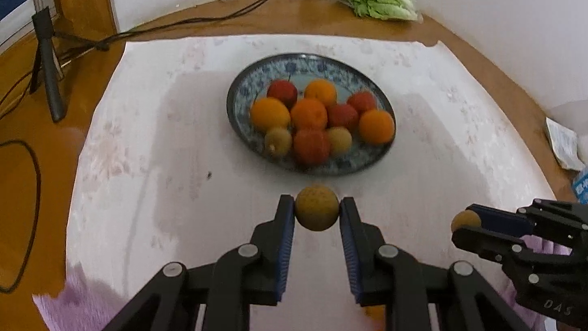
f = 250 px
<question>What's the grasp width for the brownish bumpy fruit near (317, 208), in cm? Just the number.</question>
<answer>2.1</answer>
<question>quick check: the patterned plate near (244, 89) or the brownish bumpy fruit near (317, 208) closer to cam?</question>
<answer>brownish bumpy fruit</answer>
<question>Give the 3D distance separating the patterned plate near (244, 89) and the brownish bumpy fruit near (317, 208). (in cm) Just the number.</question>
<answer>18.1</answer>
